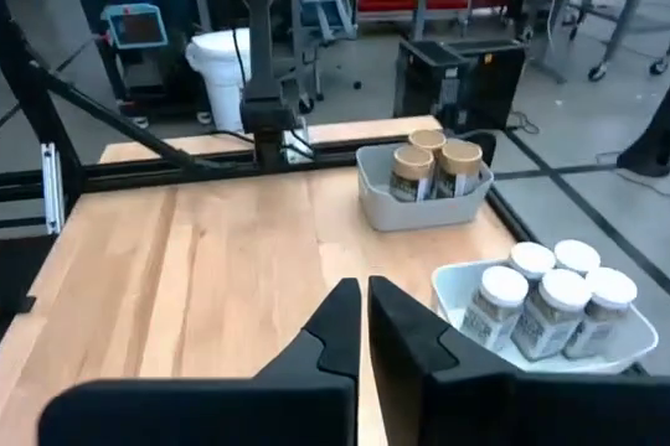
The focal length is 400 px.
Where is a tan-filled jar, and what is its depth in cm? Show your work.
Location: (413, 161)
Opposite edges: (407, 200), (415, 148)
Size in the image = sqrt((415 - 407)^2 + (200 - 148)^2) = 53 px
Real size: about 8.0 cm
Distance = focal length * real size / size in the image = 400 * 8.0 / 53 = 60.4 cm
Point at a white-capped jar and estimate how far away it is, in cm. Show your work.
Location: (494, 310)
Opposite edges: (472, 296), (517, 317)
Size in the image = sqrt((517 - 472)^2 + (317 - 296)^2) = 50 px
Real size: about 4.9 cm
Distance = focal length * real size / size in the image = 400 * 4.9 / 50 = 39.2 cm
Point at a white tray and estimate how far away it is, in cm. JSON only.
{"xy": [455, 278], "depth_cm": 47.9}
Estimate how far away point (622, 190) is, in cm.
213.6
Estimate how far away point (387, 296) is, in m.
0.09
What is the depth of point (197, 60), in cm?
229.7
